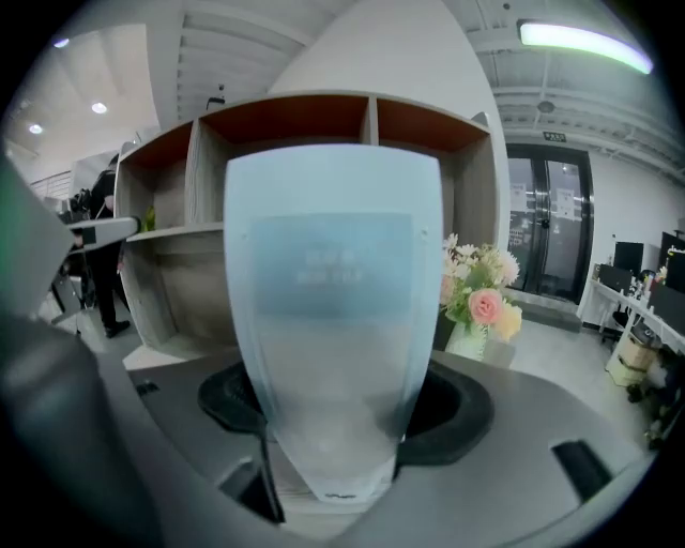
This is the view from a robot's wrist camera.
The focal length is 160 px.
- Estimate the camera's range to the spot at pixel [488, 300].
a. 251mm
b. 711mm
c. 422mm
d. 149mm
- d
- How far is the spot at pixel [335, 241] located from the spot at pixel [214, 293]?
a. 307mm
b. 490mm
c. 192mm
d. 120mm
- b
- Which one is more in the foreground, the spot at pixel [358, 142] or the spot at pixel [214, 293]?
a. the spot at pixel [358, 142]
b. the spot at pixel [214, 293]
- a
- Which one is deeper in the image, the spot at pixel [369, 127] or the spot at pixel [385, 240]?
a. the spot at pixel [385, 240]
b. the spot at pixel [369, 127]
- b
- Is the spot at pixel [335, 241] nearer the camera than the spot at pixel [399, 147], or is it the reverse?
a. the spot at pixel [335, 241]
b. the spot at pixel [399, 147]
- a
